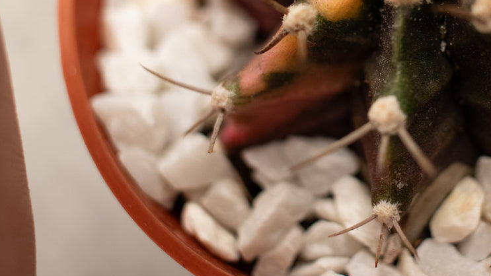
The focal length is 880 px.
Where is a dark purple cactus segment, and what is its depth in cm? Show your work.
Pixel: (419, 102)
Endpoints: (404, 210), (415, 8)
Apparent size = √((415 - 404)² + (210 - 8)²) = 202 px
Physical size ≈ 1.7 cm
Distance from the camera = focal length · physical size / apparent size = 880 · 1.7 / 202 = 7.4 cm
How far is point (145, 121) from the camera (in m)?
0.090
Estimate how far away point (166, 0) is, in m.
0.098
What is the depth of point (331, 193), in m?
0.089
